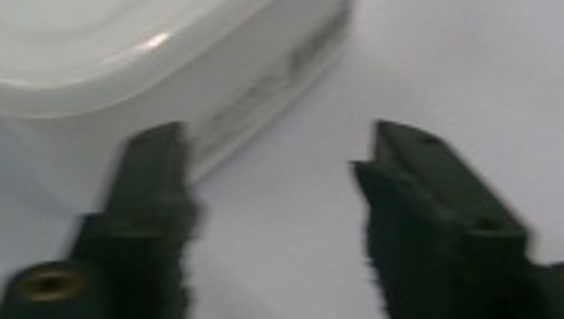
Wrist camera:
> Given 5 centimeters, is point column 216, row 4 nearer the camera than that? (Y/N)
N
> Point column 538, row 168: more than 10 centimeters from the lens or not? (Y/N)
Y
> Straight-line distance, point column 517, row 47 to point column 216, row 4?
11.3 centimeters
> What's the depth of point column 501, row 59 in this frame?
19.9 centimeters
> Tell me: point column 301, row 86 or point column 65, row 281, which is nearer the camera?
point column 65, row 281
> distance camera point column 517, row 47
20.1 centimeters
